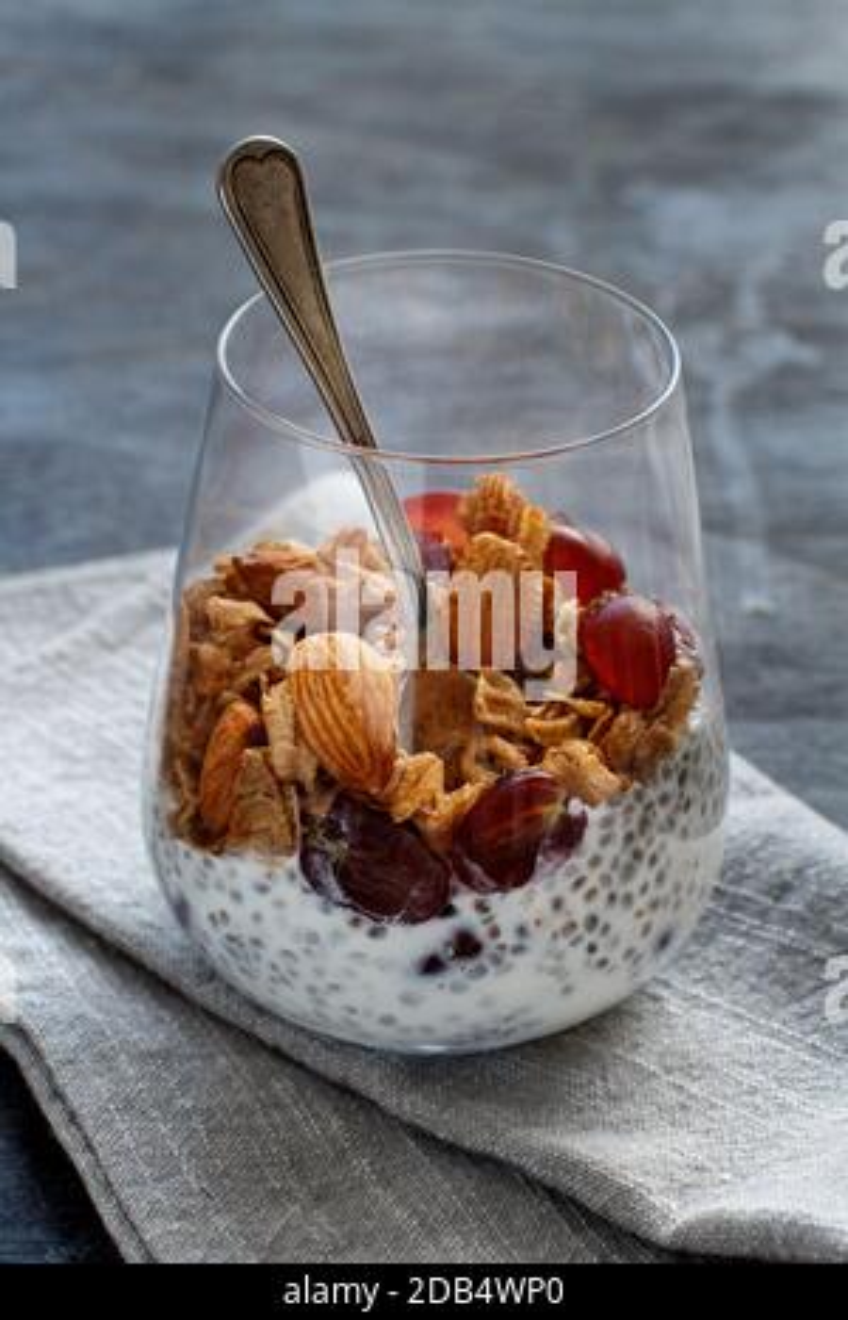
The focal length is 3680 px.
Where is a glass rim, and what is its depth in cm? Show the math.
Position in the image: (459, 459)
Edge pixels: (221, 374), (679, 357)
Size in pixels = √((679 − 221)² + (374 − 357)²) = 458 px
Actual size ≈ 6.7 cm
Depth = focal length × actual size ÷ size in pixels = 3680 × 6.7 ÷ 458 = 53.8 cm
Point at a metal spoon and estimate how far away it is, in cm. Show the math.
Position in the image: (309, 320)
Edge pixels: (247, 139), (416, 620)
Size in pixels = √((416 − 247)² + (620 − 139)²) = 510 px
Actual size ≈ 7.6 cm
Depth = focal length × actual size ÷ size in pixels = 3680 × 7.6 ÷ 510 = 54.8 cm
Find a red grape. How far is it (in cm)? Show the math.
Position in the image: (374, 866)
Edge pixels: (306, 832), (445, 903)
Size in pixels = √((445 − 306)² + (903 − 832)²) = 156 px
Actual size ≈ 2.2 cm
Depth = focal length × actual size ÷ size in pixels = 3680 × 2.2 ÷ 156 = 51.9 cm
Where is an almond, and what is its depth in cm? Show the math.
Position in the image: (346, 708)
Edge pixels: (320, 634), (377, 792)
Size in pixels = √((377 − 320)² + (792 − 634)²) = 168 px
Actual size ≈ 2.4 cm
Depth = focal length × actual size ÷ size in pixels = 3680 × 2.4 ÷ 168 = 52.6 cm
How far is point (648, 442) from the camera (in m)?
0.549
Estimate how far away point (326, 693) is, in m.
0.529
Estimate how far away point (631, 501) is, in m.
0.558
